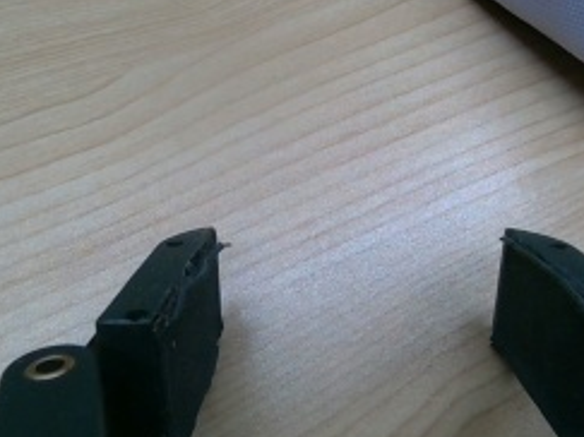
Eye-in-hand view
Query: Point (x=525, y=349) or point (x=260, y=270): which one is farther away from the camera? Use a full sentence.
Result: Of point (x=525, y=349) and point (x=260, y=270), the one farther from the camera is point (x=260, y=270).
